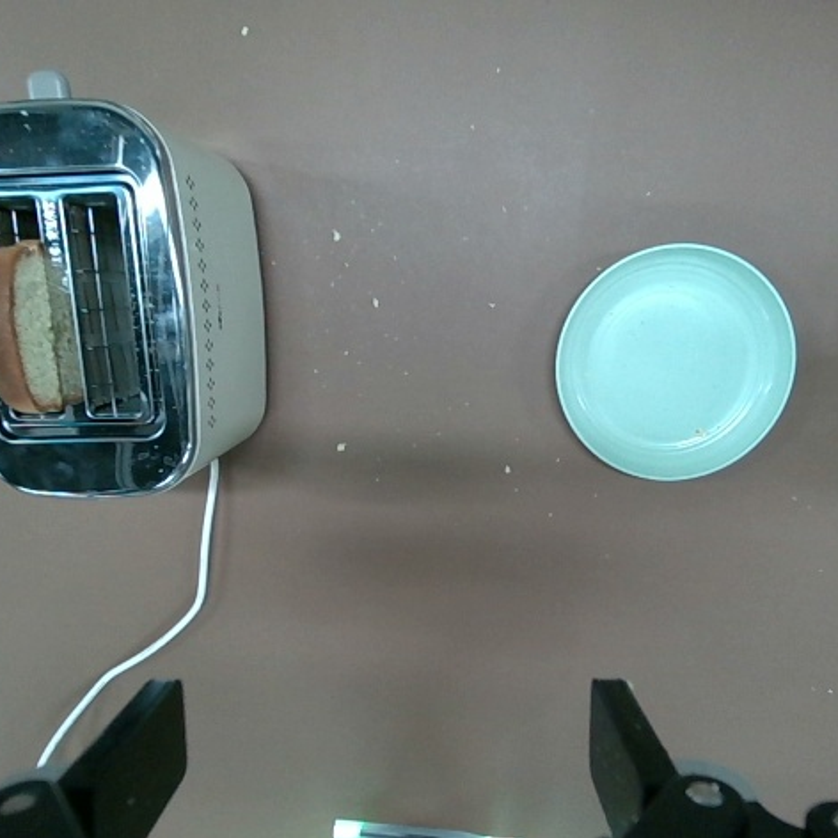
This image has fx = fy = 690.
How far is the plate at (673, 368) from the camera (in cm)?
57.1
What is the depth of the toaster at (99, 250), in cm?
42.2
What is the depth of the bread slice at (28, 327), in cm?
40.6
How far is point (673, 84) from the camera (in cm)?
55.1
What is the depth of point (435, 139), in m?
0.568
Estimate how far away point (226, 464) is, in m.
0.635
